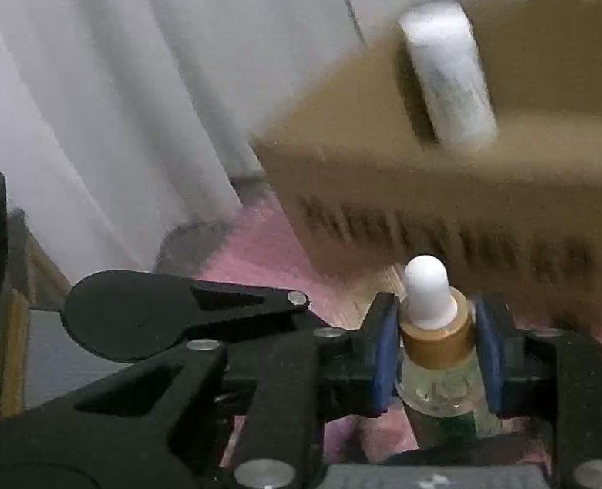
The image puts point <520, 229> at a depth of 266 mm.
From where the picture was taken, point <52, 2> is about 1079 mm away.
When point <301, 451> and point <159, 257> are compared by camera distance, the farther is point <159, 257>.
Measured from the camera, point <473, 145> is 449 mm away.
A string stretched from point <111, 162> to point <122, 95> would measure 153 mm.
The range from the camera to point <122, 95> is 1251 mm.
